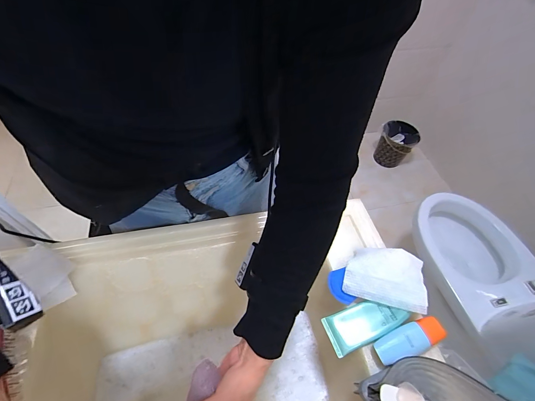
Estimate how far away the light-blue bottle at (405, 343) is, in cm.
42.5
